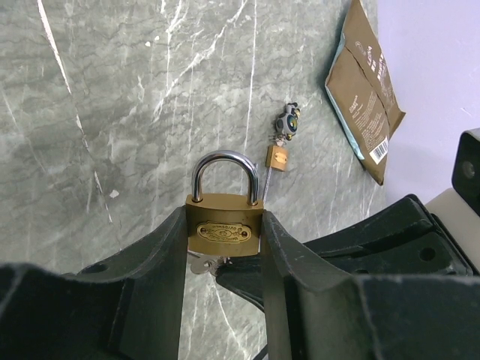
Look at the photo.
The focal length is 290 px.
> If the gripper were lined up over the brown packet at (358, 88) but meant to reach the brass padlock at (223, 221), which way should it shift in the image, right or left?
left
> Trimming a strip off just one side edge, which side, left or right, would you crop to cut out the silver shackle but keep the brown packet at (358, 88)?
left
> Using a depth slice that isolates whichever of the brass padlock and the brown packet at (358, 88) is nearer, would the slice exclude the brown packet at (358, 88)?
yes
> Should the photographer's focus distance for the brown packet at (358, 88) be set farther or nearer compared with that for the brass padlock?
farther
